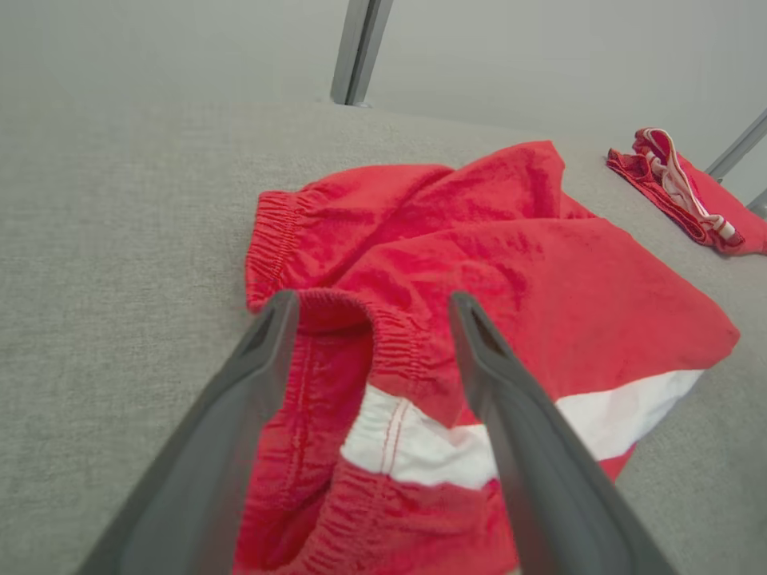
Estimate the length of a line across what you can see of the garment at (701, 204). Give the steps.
Real size ≈ 17.7 cm
Opposite edges: (633, 145), (757, 253)
Size in pixels = sqrt((757 - 633)^2 + (253 - 145)^2) = 164 px
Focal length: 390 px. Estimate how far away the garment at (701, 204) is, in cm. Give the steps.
Distance = focal length * real size / size in pixels = 390 * 17.7 / 164 = 42.1 cm
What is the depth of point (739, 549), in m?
0.19
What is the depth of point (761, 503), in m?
0.22
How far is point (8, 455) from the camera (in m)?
0.13
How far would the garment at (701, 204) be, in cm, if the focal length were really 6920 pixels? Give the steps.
Distance = focal length * real size / size in pixels = 6920 * 17.7 / 164 = 746.9 cm
